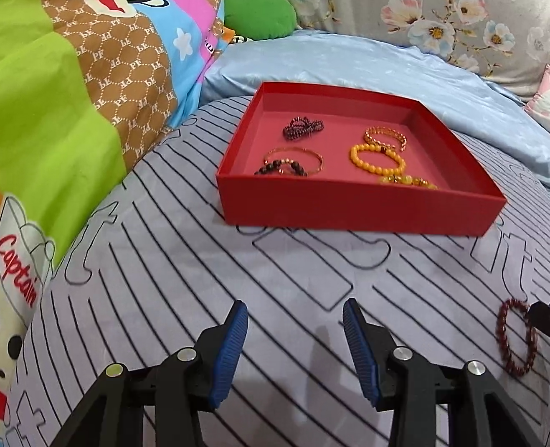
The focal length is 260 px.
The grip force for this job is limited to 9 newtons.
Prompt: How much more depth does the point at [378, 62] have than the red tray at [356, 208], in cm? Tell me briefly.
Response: The gap is 40 centimetres.

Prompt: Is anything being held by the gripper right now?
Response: No, the gripper fingers are open with nothing held between them.

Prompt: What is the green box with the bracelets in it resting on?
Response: The box is red, not green, and it rests on a grey fabric with dark stripes.

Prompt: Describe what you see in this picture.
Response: An open box with several bracelets and beaded items inside sits on striped fabric, with colourful patterned cloth around it, another bracelet at the right edge, and dark gripper fingers in the foreground.

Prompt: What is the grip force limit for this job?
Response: The grip force limit is 9 newtons.

